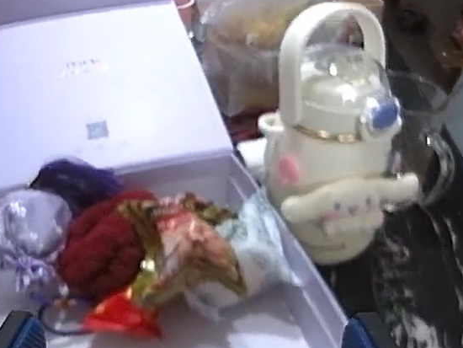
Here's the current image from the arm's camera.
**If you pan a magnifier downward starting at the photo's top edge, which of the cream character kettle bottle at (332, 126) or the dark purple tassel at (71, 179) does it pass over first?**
the cream character kettle bottle

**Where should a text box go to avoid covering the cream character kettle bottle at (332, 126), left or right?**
left

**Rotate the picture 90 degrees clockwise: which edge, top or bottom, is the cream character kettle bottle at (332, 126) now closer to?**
bottom

